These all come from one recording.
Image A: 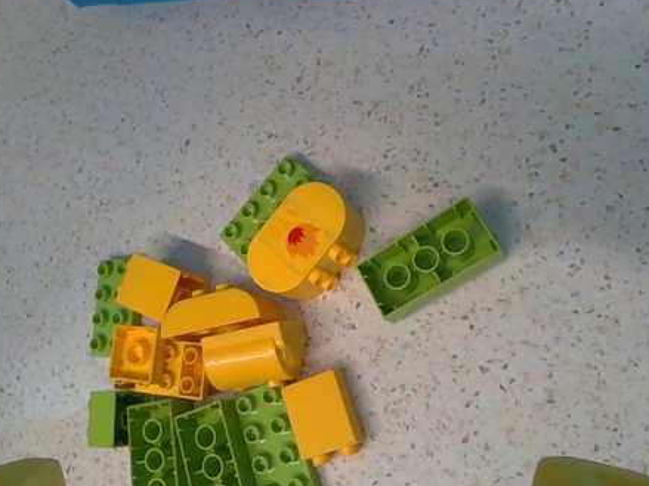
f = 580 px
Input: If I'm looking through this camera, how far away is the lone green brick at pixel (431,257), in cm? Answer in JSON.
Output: {"result_cm": 28.6}
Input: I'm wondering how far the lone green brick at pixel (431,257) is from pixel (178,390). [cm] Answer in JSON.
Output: {"result_cm": 15.6}
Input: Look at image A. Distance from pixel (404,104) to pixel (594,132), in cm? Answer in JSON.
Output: {"result_cm": 9.8}
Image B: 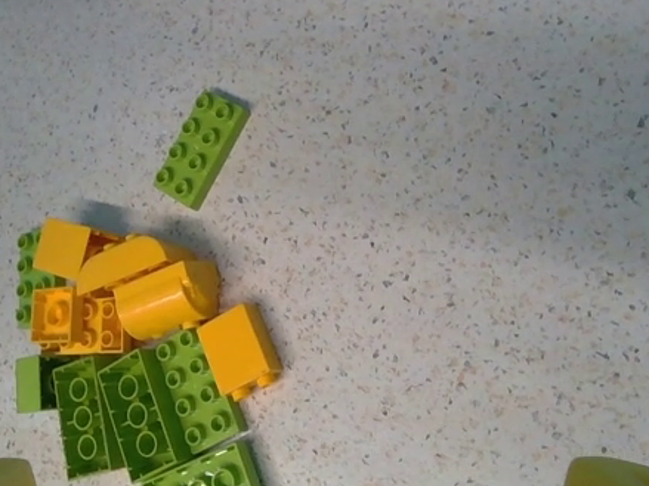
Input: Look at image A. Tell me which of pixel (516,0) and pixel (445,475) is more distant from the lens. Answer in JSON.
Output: {"result": "pixel (516,0)"}
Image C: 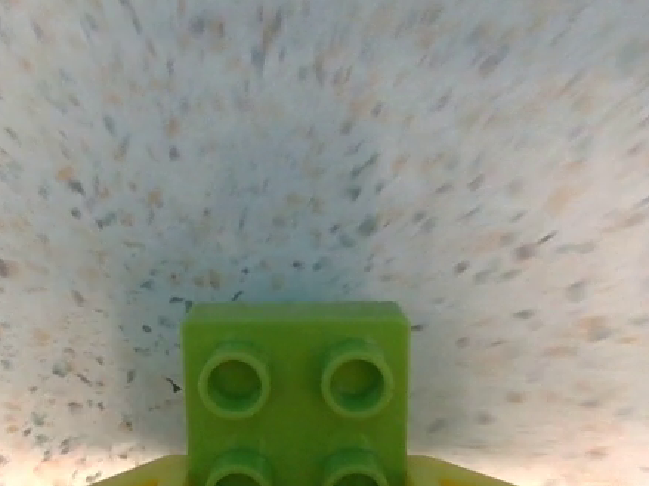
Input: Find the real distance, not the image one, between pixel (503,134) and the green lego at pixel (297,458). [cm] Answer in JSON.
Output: {"result_cm": 6.7}
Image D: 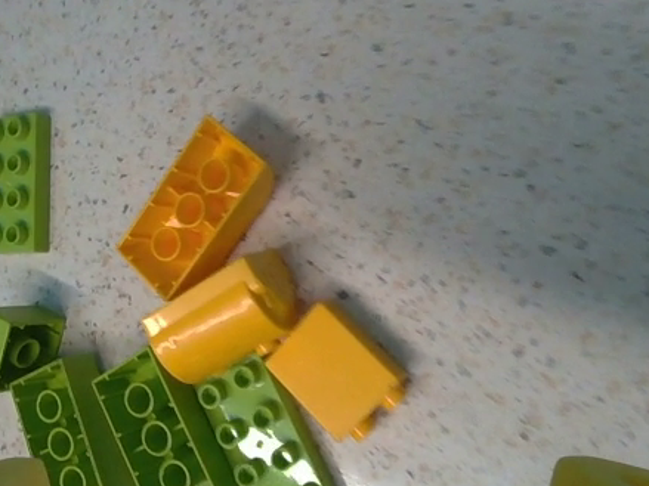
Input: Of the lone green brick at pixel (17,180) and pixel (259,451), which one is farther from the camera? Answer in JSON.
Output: {"result": "lone green brick at pixel (17,180)"}
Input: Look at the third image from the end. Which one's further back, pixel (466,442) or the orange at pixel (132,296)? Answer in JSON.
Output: {"result": "orange at pixel (132,296)"}
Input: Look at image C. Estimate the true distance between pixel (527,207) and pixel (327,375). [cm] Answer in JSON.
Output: {"result_cm": 5.2}
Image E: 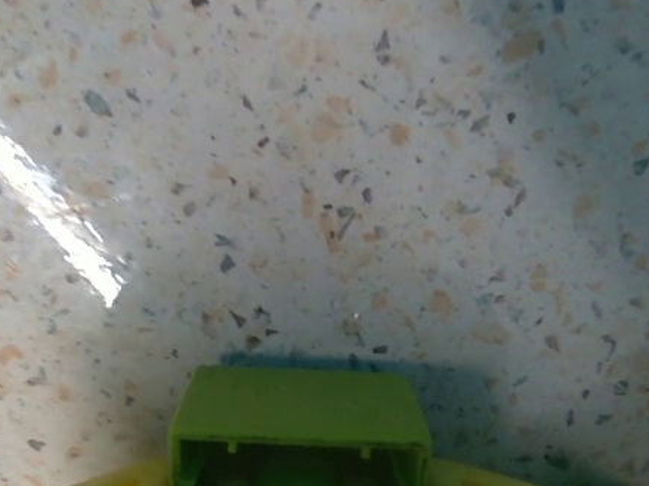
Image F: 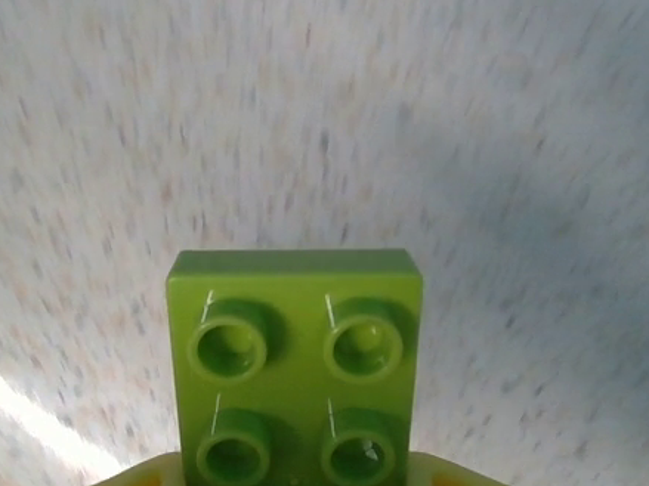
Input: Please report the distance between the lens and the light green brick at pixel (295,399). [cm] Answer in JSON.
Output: {"result_cm": 7.5}
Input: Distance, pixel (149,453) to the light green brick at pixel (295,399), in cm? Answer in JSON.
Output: {"result_cm": 12.1}
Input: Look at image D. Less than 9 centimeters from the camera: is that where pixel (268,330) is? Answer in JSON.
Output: {"result": false}
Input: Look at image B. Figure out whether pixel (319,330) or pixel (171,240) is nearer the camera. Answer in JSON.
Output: {"result": "pixel (319,330)"}
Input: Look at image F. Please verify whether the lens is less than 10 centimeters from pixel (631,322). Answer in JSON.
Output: {"result": false}
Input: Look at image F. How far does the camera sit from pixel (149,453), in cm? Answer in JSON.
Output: {"result_cm": 17.6}
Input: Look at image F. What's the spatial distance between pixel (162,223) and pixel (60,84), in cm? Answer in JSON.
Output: {"result_cm": 5.4}
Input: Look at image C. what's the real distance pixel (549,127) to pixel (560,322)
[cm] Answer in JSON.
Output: {"result_cm": 3.6}
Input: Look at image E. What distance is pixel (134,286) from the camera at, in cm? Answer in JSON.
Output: {"result_cm": 8.7}
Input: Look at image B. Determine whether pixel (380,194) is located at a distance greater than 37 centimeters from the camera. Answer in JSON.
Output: {"result": false}
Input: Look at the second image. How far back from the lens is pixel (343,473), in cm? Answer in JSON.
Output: {"result_cm": 27.2}
